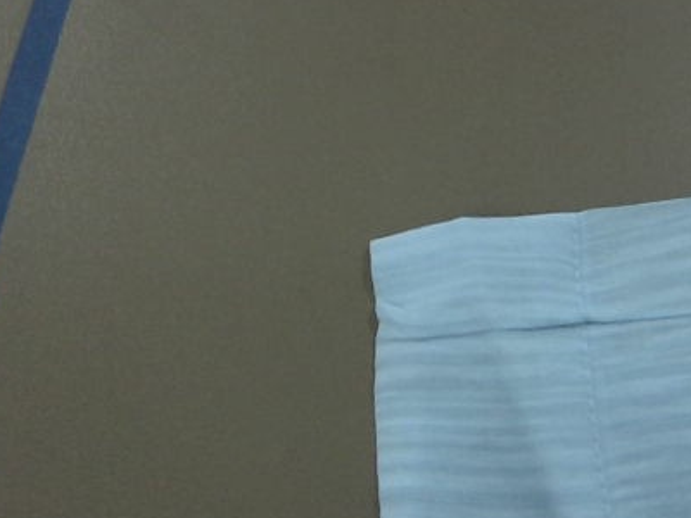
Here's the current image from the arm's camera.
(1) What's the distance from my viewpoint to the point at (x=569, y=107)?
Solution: 19.5 centimetres.
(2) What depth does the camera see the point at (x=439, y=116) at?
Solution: 19.8 centimetres.
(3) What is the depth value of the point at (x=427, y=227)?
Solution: 18.7 centimetres.
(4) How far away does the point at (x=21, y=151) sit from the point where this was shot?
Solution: 20.6 centimetres.
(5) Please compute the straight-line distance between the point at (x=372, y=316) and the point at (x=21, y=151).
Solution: 9.7 centimetres.
